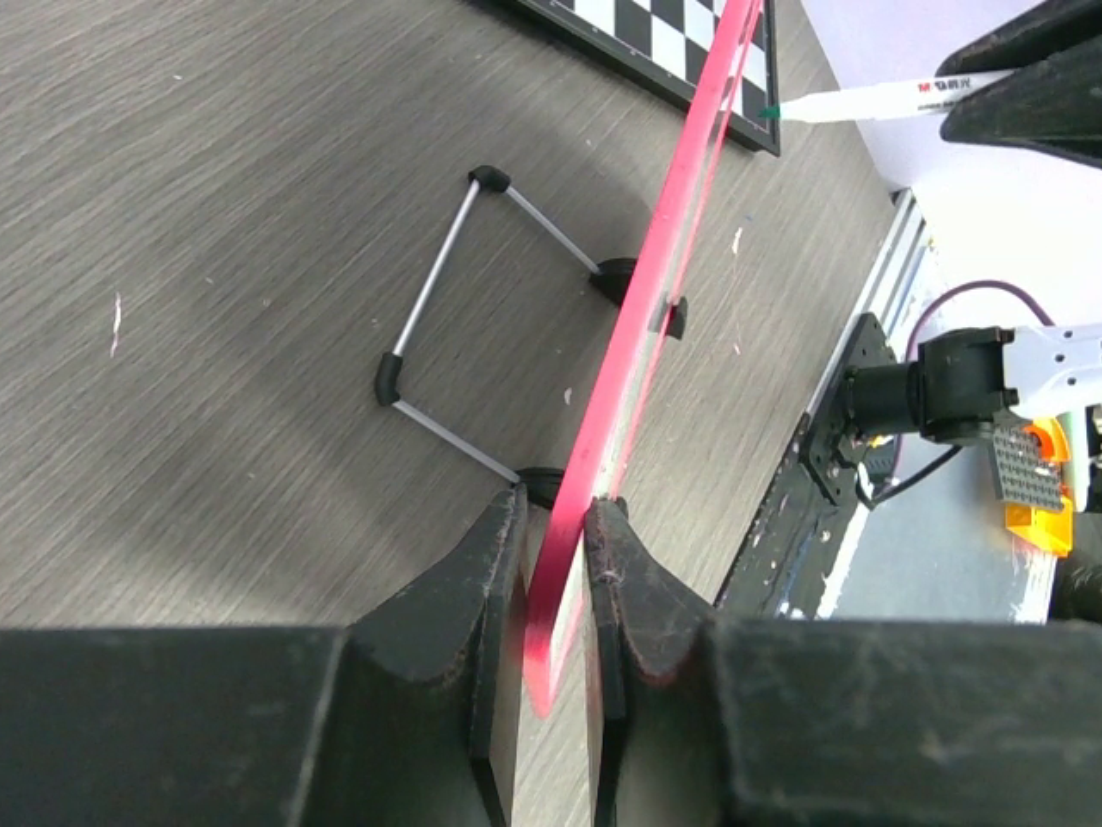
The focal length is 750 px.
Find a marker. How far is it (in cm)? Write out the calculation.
Pixel: (899, 99)
Edges: (761, 113), (974, 91)
Apparent size = √((974 - 761)² + (113 - 91)²) = 214 px
Actual size ≈ 6.1 cm
Depth = focal length · actual size / apparent size = 750 · 6.1 / 214 = 21.4 cm
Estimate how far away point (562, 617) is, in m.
0.14
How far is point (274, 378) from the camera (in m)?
0.33
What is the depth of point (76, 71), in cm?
29.2
